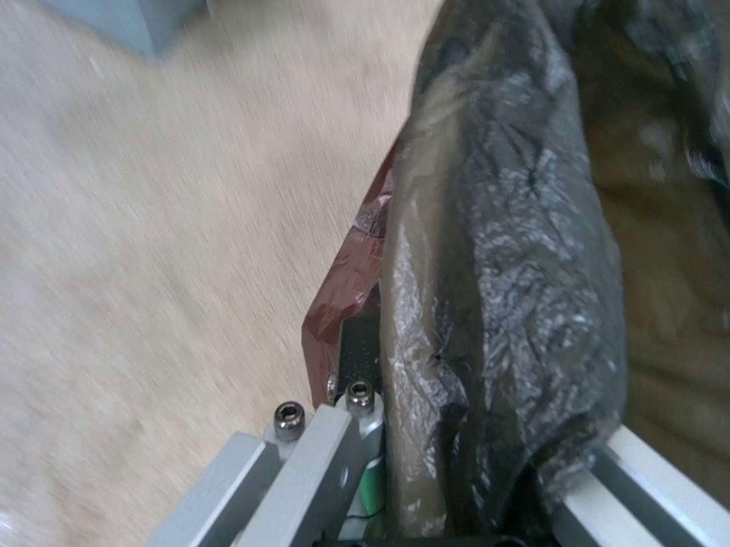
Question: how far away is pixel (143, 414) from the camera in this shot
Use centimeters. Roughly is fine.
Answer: Roughly 30 cm.

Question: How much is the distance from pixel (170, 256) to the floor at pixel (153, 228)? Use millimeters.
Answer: Looks like 28 mm.

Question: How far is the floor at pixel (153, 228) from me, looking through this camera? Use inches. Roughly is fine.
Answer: Close to 14 in.

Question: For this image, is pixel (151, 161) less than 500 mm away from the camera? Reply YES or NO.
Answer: YES

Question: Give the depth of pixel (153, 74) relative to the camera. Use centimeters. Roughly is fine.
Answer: I'd say 39 cm.

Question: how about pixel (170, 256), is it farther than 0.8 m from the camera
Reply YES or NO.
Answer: NO

